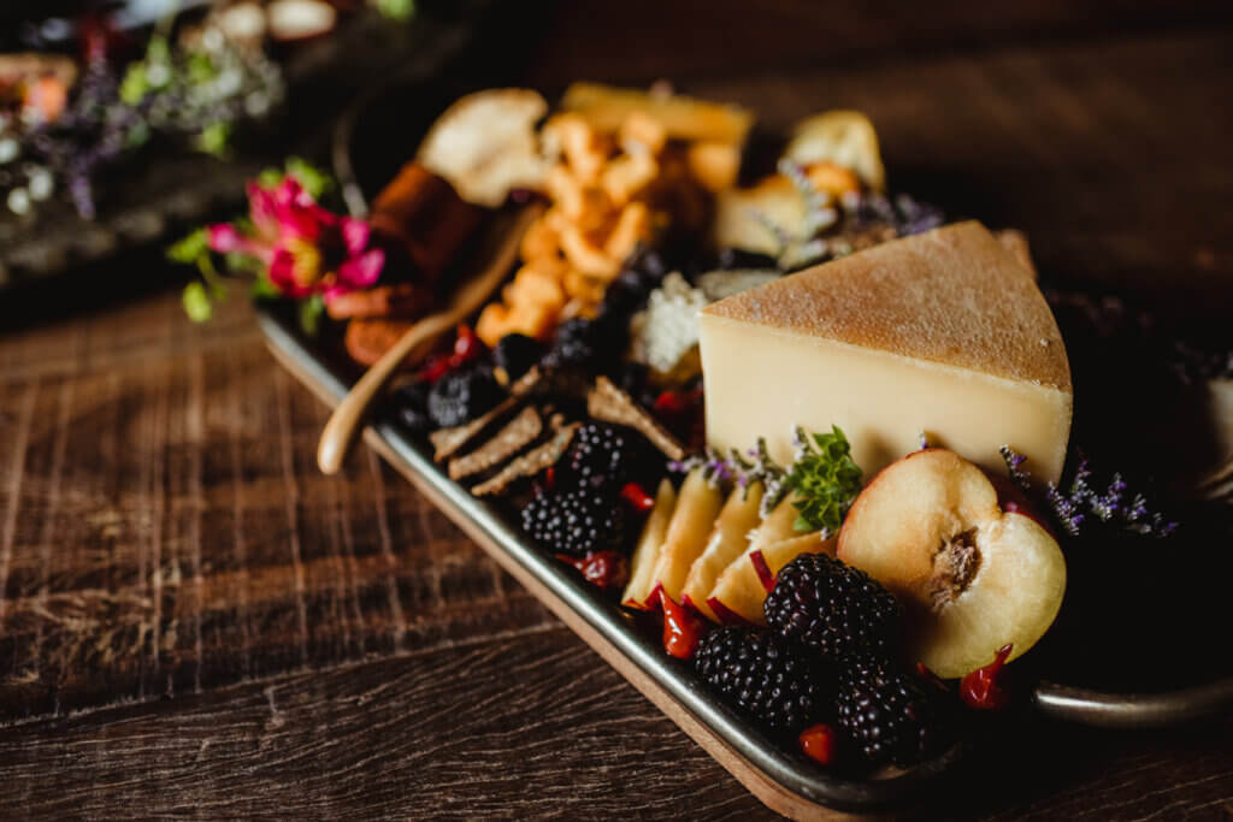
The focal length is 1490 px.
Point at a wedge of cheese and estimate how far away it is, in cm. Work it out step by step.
Location: (892, 355)
Opposite edges: (705, 359), (1063, 355)
Apparent span = sqrt((1063 - 705)^2 + (359 - 355)^2) = 358 px
Actual span ≈ 9.3 cm
Depth = focal length * actual span / apparent span = 1490 * 9.3 / 358 = 38.7 cm
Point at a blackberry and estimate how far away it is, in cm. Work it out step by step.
Location: (766, 676)
Opposite edges: (700, 645), (830, 709)
Apparent span = sqrt((830 - 700)^2 + (709 - 645)^2) = 145 px
Actual span ≈ 3.4 cm
Depth = focal length * actual span / apparent span = 1490 * 3.4 / 145 = 34.9 cm
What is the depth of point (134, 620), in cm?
41.3
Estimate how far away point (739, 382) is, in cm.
39.6
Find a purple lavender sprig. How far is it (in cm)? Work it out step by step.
Location: (1091, 501)
Opposite edges: (1007, 471), (1174, 530)
Apparent span = sqrt((1174 - 1007)^2 + (530 - 471)^2) = 177 px
Actual span ≈ 4.3 cm
Depth = focal length * actual span / apparent span = 1490 * 4.3 / 177 = 36.2 cm
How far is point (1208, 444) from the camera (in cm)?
39.8
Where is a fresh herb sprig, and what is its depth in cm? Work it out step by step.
Location: (804, 479)
Opposite edges: (671, 462), (859, 486)
Apparent span = sqrt((859 - 671)^2 + (486 - 462)^2) = 190 px
Actual span ≈ 4.8 cm
Depth = focal length * actual span / apparent span = 1490 * 4.8 / 190 = 37.6 cm
